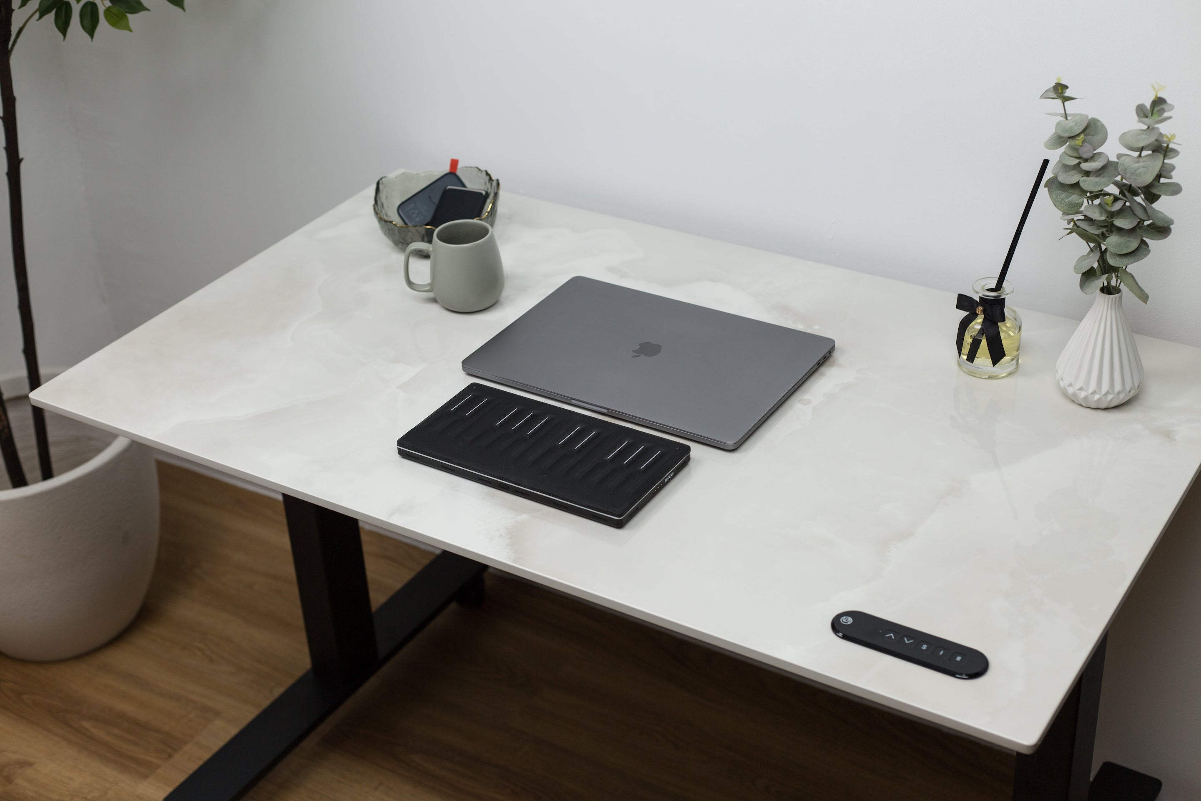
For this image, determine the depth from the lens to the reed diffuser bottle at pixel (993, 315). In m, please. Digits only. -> 1.91
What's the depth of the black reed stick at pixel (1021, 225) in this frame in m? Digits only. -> 1.89
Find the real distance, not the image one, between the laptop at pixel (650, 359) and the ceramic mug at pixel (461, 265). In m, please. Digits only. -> 0.25
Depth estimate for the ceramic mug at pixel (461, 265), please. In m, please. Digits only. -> 2.03
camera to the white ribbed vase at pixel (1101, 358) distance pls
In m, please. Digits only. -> 1.87
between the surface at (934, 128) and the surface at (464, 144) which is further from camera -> surface at (464, 144)
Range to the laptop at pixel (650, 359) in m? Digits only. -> 1.98
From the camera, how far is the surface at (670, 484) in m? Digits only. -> 1.80
